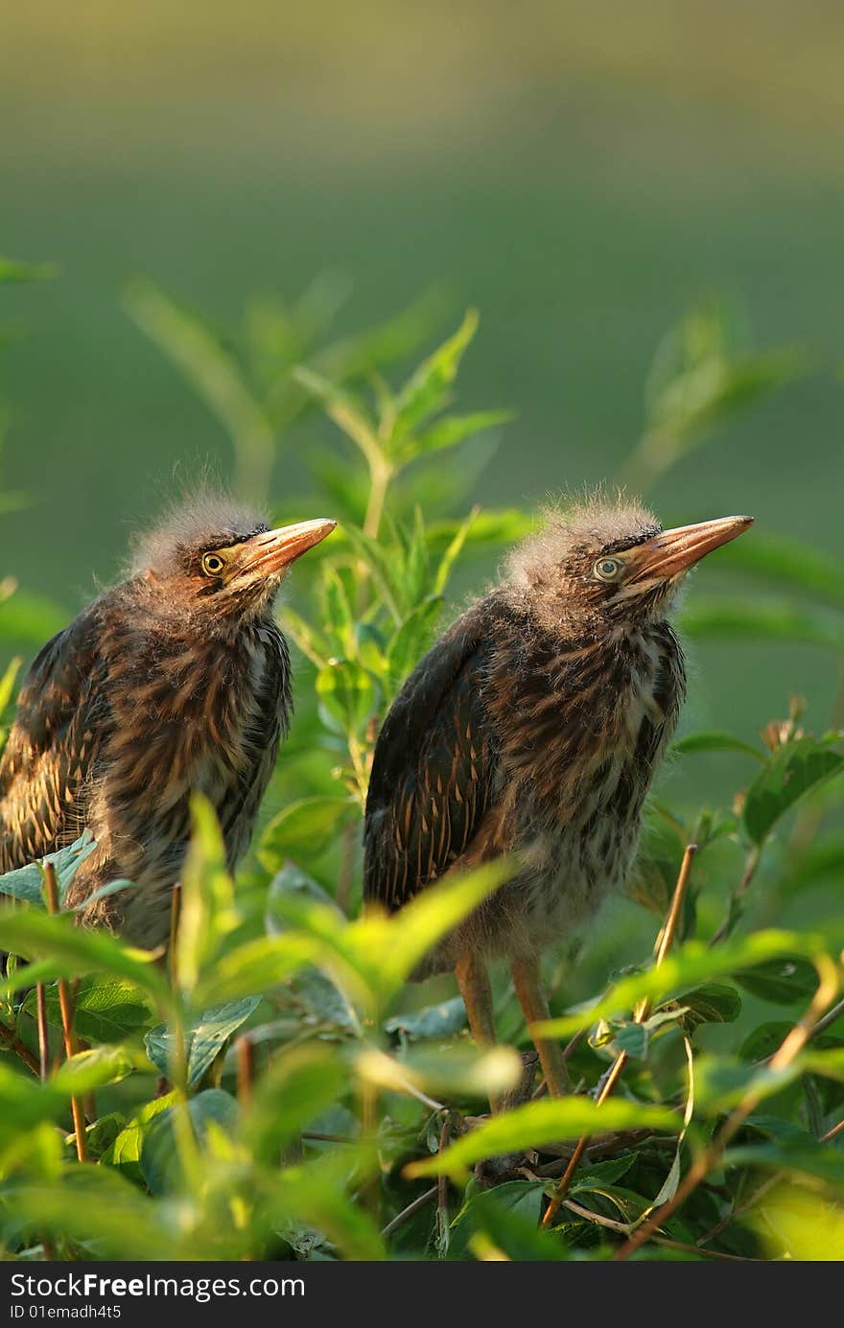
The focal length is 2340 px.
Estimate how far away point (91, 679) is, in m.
0.97
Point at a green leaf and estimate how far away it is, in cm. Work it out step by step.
Position in the image: (686, 973)
Opposite edges: (537, 1027), (813, 937)
Span in the image = √((813 − 537)² + (1027 − 937)²) = 290 px
Actual span ≈ 7.1 cm
Depth = focal length × actual span / span in the image = 2340 × 7.1 / 290 = 57.3 cm
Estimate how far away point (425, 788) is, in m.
0.93
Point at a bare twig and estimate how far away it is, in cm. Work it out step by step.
Position in the image: (638, 1018)
Opposite edges: (548, 1226), (696, 846)
Span in the image = √((696 − 548)² + (1226 − 846)²) = 408 px
Actual span ≈ 12.3 cm
Depth = focal length × actual span / span in the image = 2340 × 12.3 / 408 = 70.5 cm
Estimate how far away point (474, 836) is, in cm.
93.0
